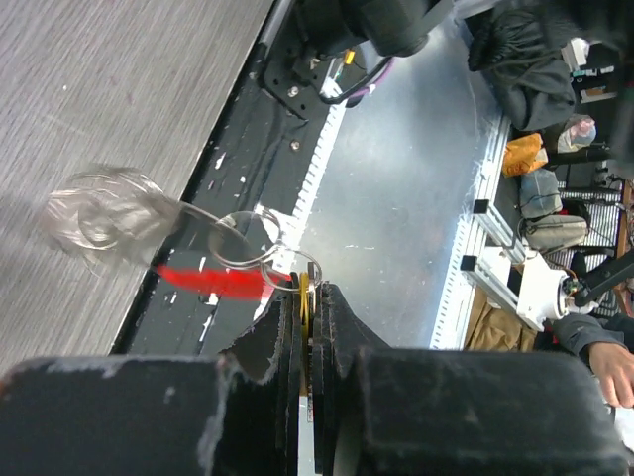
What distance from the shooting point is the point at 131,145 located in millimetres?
296

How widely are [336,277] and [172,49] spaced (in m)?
0.285

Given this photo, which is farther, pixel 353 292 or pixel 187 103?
pixel 353 292

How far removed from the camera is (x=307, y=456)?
1.397ft

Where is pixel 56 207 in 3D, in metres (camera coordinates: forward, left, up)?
(0.261, 0.177, 0.022)

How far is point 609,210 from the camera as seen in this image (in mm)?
3593

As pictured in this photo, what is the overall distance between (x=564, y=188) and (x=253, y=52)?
4.409 m

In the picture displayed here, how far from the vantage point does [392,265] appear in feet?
1.802

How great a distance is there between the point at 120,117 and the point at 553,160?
356.1 cm

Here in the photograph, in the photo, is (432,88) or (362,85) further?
(432,88)

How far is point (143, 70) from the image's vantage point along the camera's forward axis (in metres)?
0.301

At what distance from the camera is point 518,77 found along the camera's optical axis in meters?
0.708

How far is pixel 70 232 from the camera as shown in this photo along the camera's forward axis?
26.8 cm

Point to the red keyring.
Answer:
(213, 281)

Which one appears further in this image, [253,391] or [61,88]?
[61,88]

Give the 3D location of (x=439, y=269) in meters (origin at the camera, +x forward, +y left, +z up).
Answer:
(0.647, -0.202, -0.048)

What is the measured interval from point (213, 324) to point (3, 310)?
15.3 centimetres

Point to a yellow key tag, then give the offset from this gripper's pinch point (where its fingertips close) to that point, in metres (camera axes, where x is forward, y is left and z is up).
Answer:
[305,291], offset (-0.025, 0.001, 0.002)

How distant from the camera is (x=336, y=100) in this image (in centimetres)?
44.8
